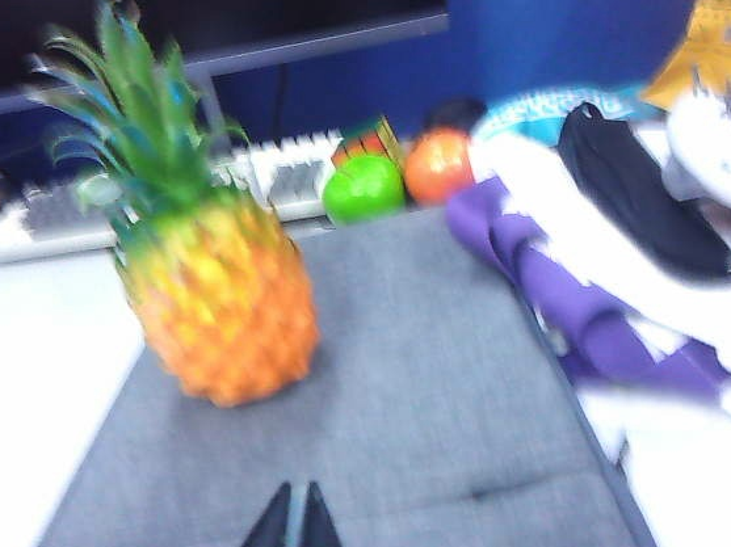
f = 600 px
Would pixel <289, 419> be farther from the viewpoint than pixel <267, 193>? (yes/no)
No.
Need depth of pixel <185, 219> from the camera. Roughly is fine. Answer in a sentence.
I'd estimate 313 mm.
Tell me the distance between the camera and pixel <101, 450>. Roughly is fine. Tell me briefly.
About 350 mm from the camera.
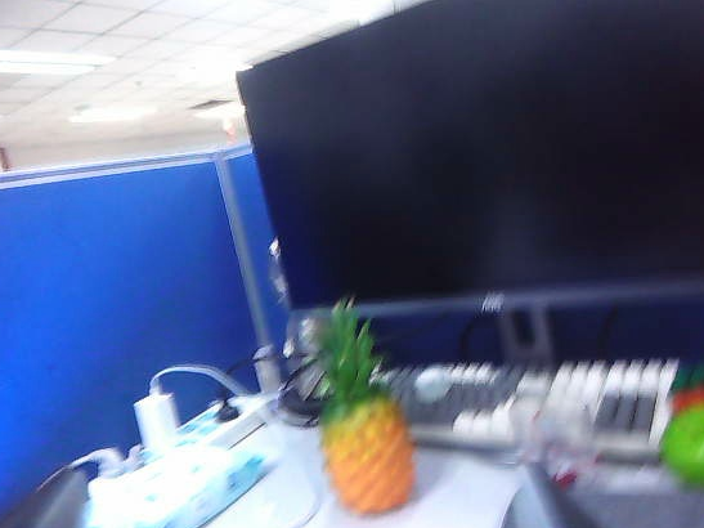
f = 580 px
Would pixel <107, 135> be farther from the viewpoint than pixel <205, 359>? (yes/no)
Yes.
Need depth of pixel <12, 218> from the camera. Roughly is fine. Answer in a sentence.
I'd estimate 775 mm.
Tell me the distance between the camera and pixel <361, 168>. Roughly is fine. Tell me briefly.
About 733 mm from the camera.
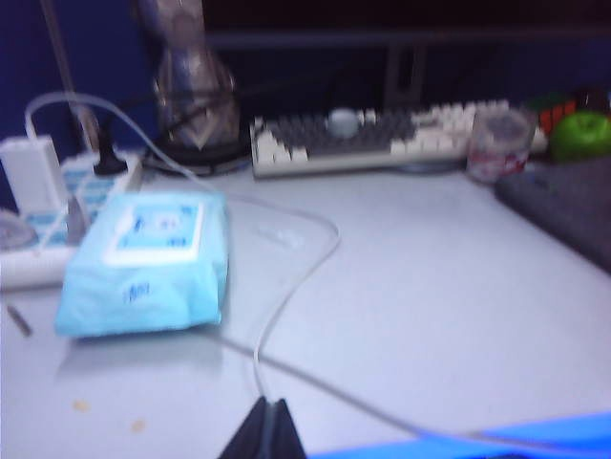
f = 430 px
Would pixel <248, 372> be farther from the viewpoint than pixel <75, 160>? (yes/no)
No.
Need depth of pixel <274, 17> from the camera. Roughly is fine. Answer in a sentence.
I'd estimate 538 mm.
Tell me the distance between the camera and pixel <343, 312>. Roughly is fine. Tell me briefly.
About 364 mm from the camera.
